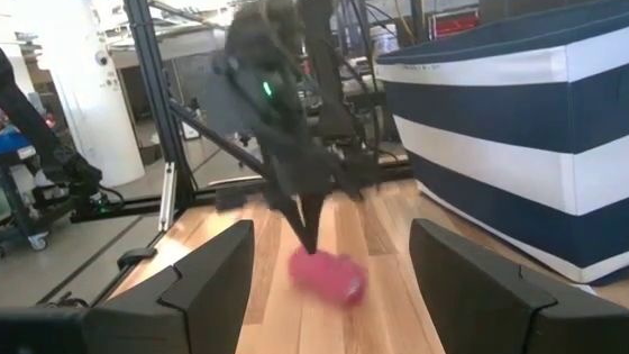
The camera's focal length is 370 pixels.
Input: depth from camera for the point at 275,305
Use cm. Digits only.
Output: 43.2
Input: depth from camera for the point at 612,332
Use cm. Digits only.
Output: 4.7
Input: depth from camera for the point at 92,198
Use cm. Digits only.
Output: 80.7
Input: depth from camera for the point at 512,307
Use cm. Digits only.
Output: 6.5
